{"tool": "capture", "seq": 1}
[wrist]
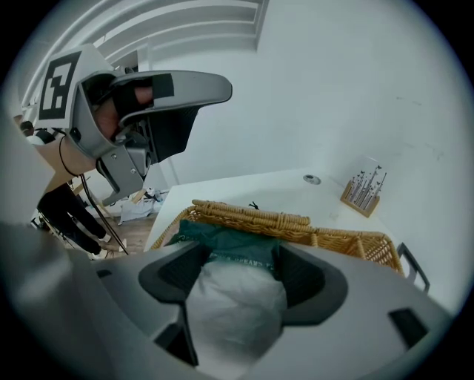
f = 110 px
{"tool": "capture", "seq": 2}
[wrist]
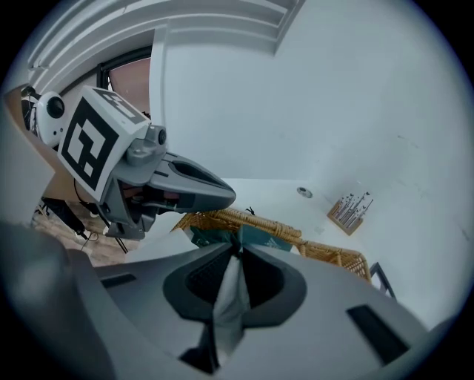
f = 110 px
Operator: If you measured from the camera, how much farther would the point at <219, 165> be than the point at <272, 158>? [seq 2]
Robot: About 255 millimeters.
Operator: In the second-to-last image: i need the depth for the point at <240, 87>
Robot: About 626 millimeters.
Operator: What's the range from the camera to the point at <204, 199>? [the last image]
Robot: About 112 millimeters.
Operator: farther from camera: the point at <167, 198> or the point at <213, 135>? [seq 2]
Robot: The point at <213, 135>.
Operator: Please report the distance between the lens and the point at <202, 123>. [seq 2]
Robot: About 801 millimeters.
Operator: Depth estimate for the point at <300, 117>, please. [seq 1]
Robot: About 436 millimeters.
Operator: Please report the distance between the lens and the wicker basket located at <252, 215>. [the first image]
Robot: About 141 millimeters.
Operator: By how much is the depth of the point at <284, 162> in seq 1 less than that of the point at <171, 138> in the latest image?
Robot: 157 millimeters.
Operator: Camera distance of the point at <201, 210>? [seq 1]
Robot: About 162 millimeters.
